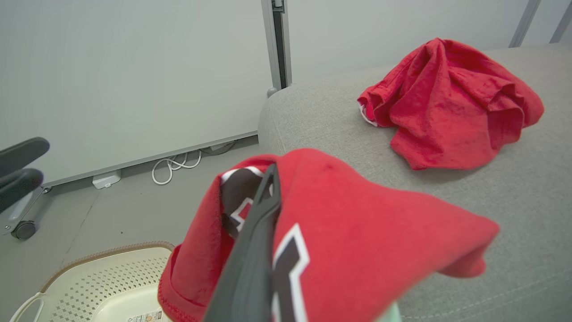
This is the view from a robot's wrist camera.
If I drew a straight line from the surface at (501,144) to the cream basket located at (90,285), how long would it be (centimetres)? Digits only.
78.4
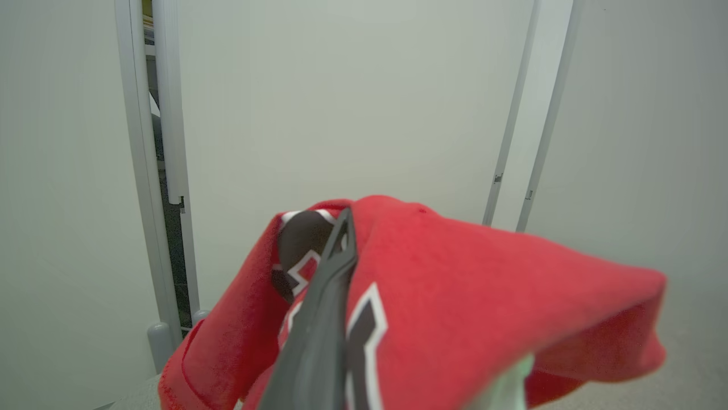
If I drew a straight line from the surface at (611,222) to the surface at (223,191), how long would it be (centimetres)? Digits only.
104.1
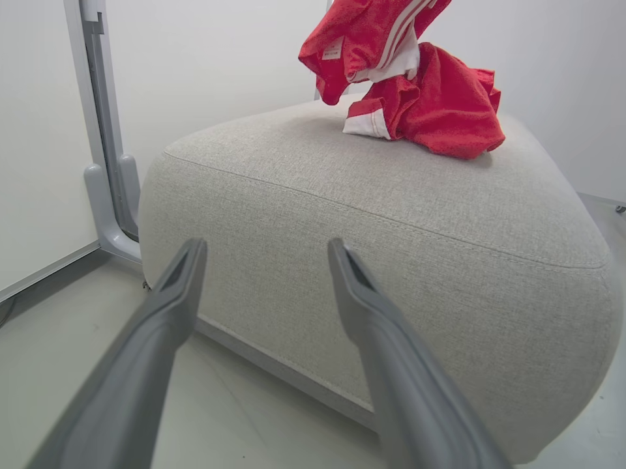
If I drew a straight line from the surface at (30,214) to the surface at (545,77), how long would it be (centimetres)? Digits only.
147.5
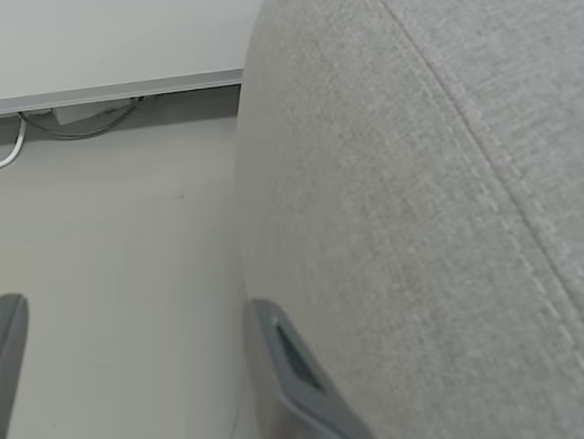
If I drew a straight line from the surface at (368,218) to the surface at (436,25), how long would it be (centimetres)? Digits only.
7.5
